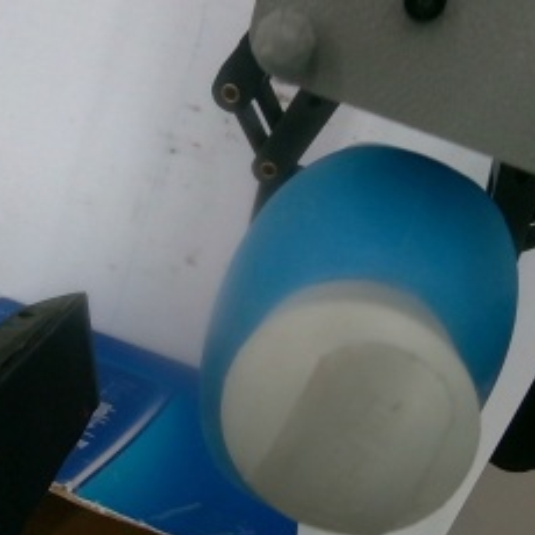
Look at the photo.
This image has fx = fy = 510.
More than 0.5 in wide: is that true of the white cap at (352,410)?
Yes

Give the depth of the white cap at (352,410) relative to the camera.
I'd estimate 1.9 in.

